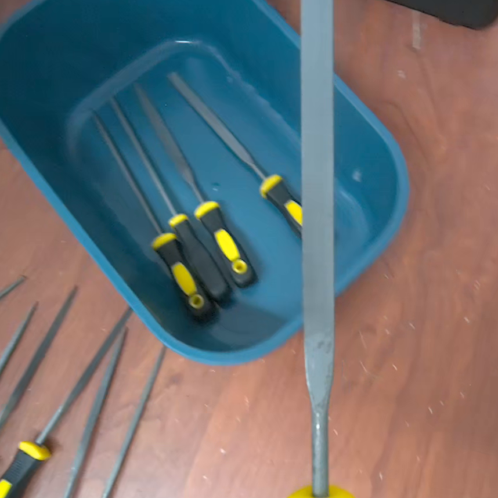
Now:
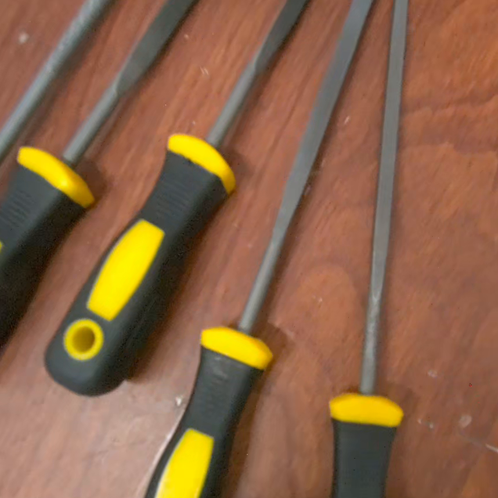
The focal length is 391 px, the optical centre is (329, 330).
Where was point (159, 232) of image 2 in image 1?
[9, 484]
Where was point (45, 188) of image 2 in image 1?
out of view
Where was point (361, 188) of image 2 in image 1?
[104, 445]
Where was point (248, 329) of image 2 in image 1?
out of view
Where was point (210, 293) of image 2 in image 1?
out of view
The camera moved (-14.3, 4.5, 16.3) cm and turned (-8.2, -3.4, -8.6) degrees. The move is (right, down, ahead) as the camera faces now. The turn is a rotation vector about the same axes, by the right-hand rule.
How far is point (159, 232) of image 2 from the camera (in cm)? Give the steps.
Same point in image 1: (9, 484)
Lens distortion: small, but non-square pixels can throw off triangulation
Estimated depth: about 8.9 cm
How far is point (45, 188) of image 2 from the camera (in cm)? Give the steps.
Same point in image 1: out of view, so can't triangulate
Estimated depth: about 9.1 cm
